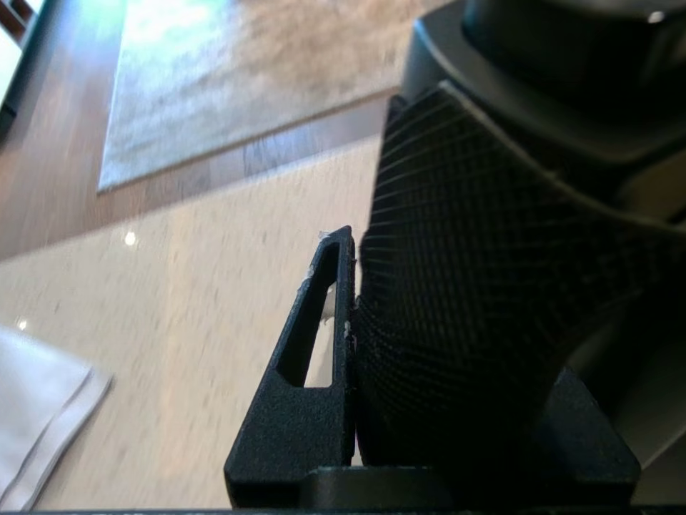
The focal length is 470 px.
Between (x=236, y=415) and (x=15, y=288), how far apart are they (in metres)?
0.23

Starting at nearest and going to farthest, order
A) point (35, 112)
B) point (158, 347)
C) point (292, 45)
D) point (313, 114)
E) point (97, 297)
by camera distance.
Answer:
point (158, 347)
point (97, 297)
point (313, 114)
point (292, 45)
point (35, 112)

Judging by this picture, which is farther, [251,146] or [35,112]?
[35,112]

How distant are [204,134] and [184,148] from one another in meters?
0.10

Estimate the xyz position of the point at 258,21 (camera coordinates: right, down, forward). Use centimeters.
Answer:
(-40.2, -111.8, 217.5)

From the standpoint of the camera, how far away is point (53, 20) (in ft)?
9.29

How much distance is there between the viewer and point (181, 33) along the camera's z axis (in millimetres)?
2312

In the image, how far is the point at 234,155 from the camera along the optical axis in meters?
1.72

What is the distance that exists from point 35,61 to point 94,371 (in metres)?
3.02

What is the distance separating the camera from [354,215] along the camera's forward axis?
0.977 ft

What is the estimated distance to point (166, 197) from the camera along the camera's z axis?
169.7 cm

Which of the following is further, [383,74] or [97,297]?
[383,74]

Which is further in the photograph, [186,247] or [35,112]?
[35,112]

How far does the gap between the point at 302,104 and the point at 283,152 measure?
0.789 ft

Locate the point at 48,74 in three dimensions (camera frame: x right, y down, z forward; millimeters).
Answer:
(-1574, -975, 2472)

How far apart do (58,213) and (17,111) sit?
3.035 ft

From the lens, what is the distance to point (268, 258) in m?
0.30

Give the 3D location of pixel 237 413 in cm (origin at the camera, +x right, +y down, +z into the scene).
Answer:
(-5.8, 8.5, 25.2)

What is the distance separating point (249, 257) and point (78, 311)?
129 millimetres

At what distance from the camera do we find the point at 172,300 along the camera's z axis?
0.994ft

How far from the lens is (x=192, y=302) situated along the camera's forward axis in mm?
298

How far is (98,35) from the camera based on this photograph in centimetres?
256.0

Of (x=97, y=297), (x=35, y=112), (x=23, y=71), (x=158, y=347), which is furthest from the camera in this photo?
(x=23, y=71)
